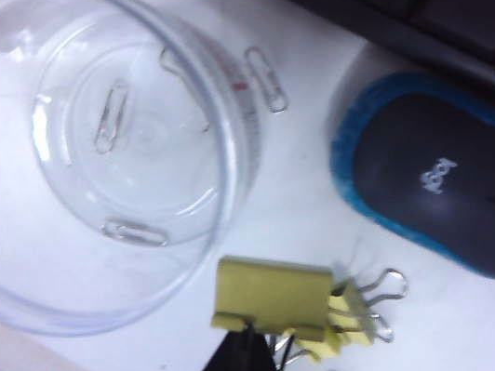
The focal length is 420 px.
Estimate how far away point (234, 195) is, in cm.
17.9
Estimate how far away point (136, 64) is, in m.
0.17
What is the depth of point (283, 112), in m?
0.17
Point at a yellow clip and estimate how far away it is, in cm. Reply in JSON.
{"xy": [276, 296], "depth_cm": 9.3}
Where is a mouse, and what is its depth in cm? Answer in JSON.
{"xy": [476, 181], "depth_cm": 13.4}
